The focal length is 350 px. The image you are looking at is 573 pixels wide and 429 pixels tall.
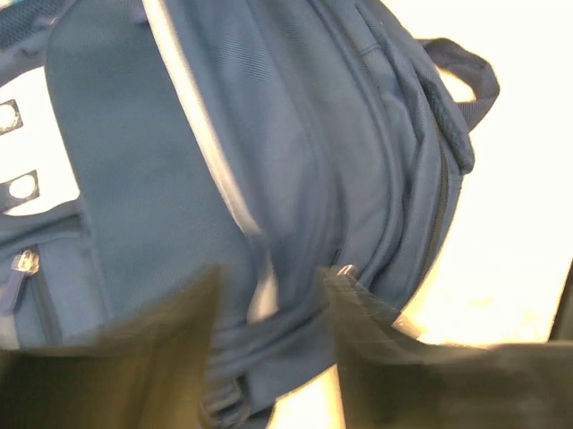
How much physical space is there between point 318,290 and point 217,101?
4.75 inches

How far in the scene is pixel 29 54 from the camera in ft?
0.841

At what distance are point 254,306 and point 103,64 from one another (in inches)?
7.47

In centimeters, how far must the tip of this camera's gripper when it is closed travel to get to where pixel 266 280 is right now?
4.4

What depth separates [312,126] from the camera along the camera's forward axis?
192 mm

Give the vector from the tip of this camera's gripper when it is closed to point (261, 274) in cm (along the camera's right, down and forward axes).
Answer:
(-0.8, 0.7, 4.2)

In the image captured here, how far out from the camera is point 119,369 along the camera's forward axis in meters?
0.065

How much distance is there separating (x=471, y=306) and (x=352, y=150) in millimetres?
152

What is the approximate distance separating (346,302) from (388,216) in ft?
0.319

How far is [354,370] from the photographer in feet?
0.315

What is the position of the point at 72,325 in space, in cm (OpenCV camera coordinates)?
(-14.0, 6.9, 21.9)

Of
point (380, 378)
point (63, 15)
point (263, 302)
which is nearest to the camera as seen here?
point (380, 378)

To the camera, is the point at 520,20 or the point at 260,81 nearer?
the point at 260,81

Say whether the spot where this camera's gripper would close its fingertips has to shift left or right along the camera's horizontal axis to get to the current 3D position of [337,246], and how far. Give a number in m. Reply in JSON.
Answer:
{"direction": "right", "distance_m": 0.034}

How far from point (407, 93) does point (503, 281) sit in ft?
0.500

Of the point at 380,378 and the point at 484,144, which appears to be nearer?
the point at 380,378

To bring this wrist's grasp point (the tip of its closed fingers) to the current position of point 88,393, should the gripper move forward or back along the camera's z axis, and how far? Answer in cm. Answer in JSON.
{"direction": "back", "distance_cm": 9.2}

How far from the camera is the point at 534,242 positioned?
24.7 cm

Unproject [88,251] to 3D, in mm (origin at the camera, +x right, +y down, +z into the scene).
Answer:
(-129, 22, 219)

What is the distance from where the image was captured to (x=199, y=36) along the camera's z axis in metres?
0.197

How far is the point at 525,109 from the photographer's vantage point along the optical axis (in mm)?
254

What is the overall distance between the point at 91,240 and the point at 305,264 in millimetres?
134

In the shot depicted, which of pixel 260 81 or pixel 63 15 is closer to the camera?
pixel 260 81

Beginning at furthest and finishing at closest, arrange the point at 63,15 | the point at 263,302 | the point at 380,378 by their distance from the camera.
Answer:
the point at 63,15
the point at 263,302
the point at 380,378

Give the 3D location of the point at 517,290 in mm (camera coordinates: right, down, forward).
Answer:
(161, 52, 247)

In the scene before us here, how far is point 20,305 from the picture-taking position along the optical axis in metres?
0.224

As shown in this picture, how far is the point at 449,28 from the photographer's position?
10.64 inches
